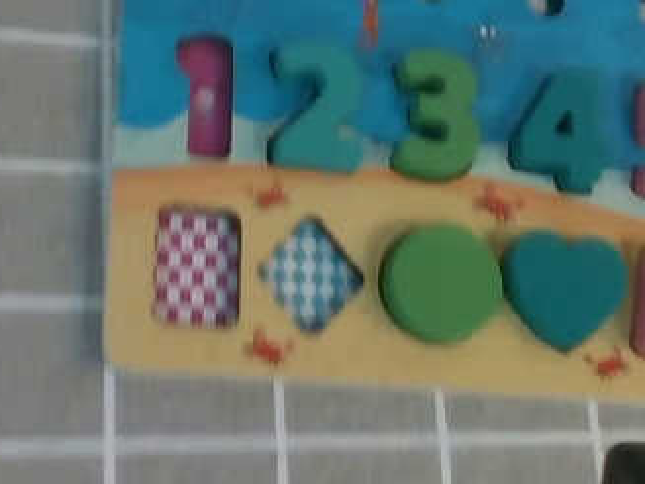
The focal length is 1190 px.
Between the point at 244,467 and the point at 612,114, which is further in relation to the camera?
the point at 612,114

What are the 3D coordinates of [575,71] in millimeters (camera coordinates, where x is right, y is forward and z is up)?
(82, 396, 55)

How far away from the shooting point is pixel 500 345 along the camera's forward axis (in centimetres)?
36.4

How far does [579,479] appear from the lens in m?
0.361

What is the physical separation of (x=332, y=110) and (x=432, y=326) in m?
0.073

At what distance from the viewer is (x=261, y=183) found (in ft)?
1.181

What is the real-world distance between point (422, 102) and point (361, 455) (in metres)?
0.112

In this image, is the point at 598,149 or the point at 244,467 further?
the point at 598,149

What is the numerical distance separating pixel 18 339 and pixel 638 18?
0.773ft

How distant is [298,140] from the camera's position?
0.362 meters

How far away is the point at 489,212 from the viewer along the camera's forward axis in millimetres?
377

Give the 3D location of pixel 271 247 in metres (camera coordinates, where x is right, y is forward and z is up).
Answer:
(-0.015, 0.354, -0.002)

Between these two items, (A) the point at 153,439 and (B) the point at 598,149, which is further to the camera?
(B) the point at 598,149

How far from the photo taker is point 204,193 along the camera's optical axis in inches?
13.97

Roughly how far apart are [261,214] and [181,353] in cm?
5.0

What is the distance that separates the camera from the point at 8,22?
0.364 metres

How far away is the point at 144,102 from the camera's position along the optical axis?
35.9cm

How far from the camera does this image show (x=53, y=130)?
355 mm

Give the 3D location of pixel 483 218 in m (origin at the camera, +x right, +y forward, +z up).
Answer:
(0.050, 0.376, 0.007)

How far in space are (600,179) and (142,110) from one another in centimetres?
14.6

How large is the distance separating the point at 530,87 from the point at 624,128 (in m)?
0.034
